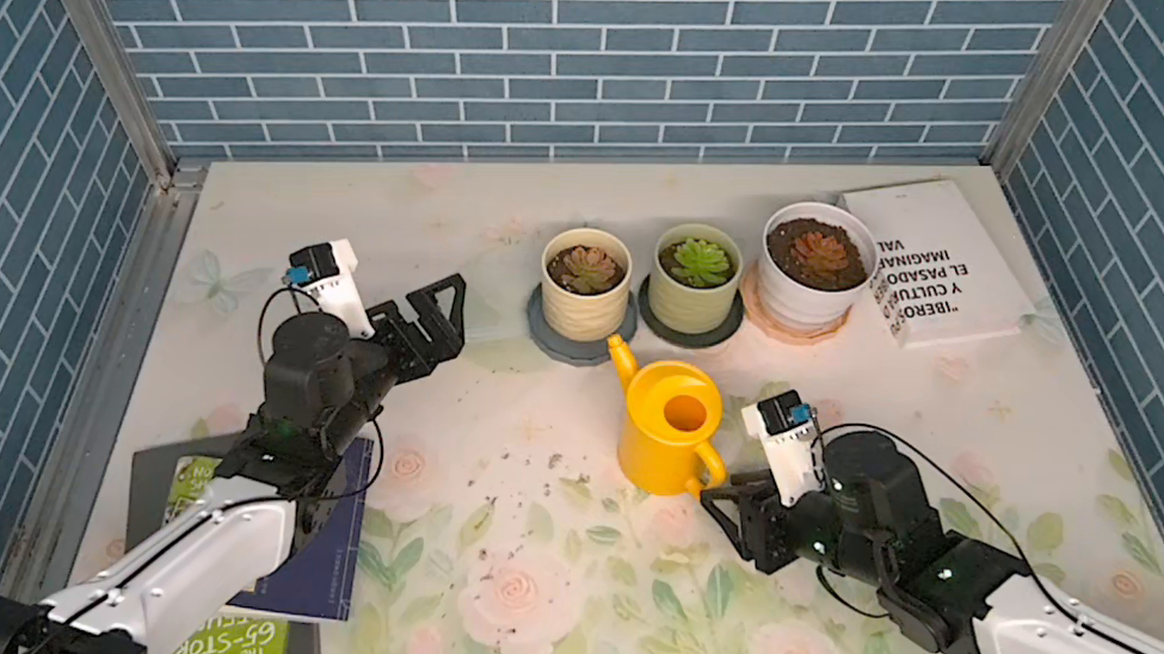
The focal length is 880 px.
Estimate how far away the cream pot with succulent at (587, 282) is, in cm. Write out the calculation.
Opposite edges: (587, 222), (587, 341)
True span ~ 13.9 cm
Span in the image = 341 - 222 = 119 px
Depth = focal length * true span / span in the image = 880 * 13.9 / 119 = 102.8 cm
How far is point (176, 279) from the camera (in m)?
1.11
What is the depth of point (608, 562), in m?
0.88
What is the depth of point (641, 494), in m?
0.93
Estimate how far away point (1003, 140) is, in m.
1.24
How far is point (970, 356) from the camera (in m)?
1.05
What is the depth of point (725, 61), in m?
1.14
